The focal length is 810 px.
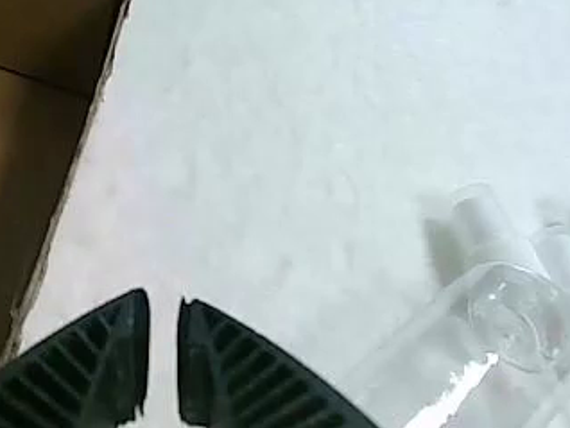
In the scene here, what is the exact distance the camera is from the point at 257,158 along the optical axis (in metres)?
0.270

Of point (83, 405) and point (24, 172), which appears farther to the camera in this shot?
point (24, 172)

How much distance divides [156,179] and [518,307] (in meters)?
0.116

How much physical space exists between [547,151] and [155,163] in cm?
15.5

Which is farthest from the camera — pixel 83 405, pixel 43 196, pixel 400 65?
pixel 400 65

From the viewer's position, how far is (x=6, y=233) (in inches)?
8.70

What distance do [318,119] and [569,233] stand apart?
0.092 m

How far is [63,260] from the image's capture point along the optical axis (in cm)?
22.3

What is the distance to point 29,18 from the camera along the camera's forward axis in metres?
0.242

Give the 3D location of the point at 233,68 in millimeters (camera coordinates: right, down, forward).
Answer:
(-19, -53, 293)

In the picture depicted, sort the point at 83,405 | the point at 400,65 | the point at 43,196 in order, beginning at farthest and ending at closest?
1. the point at 400,65
2. the point at 43,196
3. the point at 83,405

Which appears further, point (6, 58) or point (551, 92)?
point (551, 92)

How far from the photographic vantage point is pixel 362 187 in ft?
0.910

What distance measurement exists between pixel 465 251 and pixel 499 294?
0.066 feet

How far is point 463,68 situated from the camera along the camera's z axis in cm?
33.5

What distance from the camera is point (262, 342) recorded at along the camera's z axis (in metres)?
0.125

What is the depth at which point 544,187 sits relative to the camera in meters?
0.305

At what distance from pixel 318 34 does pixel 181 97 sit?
72 millimetres

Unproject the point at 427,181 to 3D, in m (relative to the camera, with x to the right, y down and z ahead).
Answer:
(0.049, -0.011, 0.289)

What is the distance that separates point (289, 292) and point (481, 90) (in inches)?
5.43

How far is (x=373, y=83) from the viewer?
31.2 centimetres

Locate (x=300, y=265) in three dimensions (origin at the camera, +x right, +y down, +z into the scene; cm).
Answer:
(0.5, 1.6, 24.8)

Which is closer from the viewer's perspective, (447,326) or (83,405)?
(83,405)
